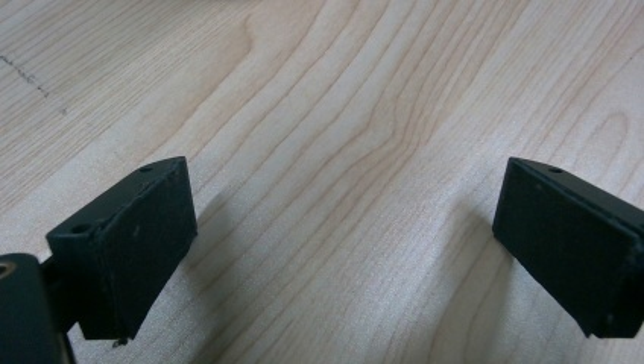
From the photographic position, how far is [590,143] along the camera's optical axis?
0.111m

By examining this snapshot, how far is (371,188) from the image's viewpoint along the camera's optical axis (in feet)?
0.341

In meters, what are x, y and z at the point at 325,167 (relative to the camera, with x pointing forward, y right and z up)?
(0.107, 0.001, 0.005)

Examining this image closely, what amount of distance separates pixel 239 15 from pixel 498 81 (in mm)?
103

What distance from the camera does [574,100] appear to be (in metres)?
0.118

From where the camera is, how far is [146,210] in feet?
0.225

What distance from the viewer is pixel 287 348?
3.42 inches

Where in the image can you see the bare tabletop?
(342, 114)

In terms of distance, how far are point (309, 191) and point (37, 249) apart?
81 millimetres

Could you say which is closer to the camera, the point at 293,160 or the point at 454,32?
the point at 293,160

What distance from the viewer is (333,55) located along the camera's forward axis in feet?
0.407

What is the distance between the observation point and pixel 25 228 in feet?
0.321

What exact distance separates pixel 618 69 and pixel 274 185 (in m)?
0.136

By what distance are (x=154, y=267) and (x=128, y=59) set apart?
90 millimetres

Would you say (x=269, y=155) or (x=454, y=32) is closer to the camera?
(x=269, y=155)

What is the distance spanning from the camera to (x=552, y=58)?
0.125 m

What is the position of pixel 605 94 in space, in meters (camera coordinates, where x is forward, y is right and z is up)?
(0.119, 0.103, 0.032)

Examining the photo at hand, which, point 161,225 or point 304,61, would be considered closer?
point 161,225
